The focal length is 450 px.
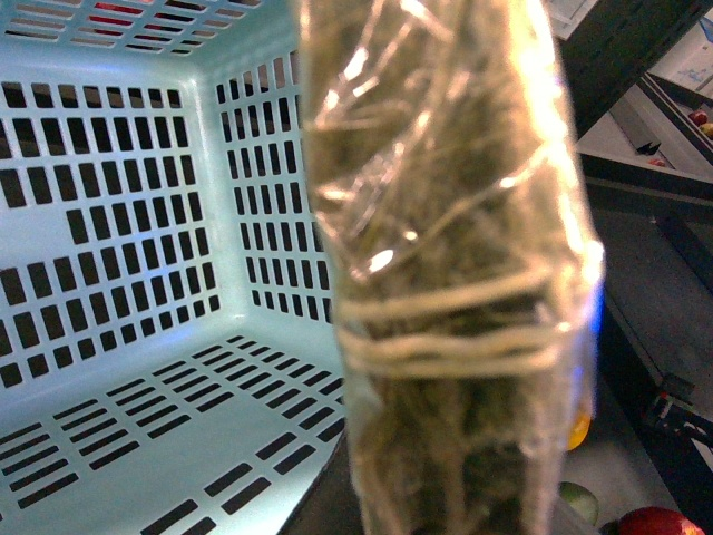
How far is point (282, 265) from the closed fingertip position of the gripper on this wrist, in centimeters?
21.5

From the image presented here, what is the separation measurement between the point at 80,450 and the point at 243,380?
4.07 inches

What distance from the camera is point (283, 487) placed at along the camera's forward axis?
227 mm

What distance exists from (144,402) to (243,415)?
6.9 centimetres

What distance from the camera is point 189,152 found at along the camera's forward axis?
30.8 cm

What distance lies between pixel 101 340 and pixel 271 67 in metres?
0.201

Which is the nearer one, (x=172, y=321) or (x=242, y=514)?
(x=242, y=514)

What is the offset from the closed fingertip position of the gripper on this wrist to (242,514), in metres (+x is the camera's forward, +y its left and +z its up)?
(0.108, 0.065, -0.096)

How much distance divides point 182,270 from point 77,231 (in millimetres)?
70

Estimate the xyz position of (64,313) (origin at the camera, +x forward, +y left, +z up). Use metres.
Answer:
(0.262, 0.174, -0.024)

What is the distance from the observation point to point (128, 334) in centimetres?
29.8

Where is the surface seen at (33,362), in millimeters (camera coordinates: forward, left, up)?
(252, 185, -51)

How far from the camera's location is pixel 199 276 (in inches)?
12.87

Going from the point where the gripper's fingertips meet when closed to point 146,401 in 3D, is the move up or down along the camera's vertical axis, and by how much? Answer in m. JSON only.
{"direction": "down", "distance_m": 0.067}

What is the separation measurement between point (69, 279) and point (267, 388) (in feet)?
0.446

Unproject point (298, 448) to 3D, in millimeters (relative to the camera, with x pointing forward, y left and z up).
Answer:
(260, 34, -103)

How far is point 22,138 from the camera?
246 mm

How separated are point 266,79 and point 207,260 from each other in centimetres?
13.6

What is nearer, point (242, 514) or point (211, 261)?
point (242, 514)

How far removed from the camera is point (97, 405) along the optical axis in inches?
11.29

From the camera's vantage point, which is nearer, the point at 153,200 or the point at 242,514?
the point at 242,514

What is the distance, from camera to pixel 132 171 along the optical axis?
284mm

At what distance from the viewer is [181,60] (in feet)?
0.919

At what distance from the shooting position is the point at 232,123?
0.300m
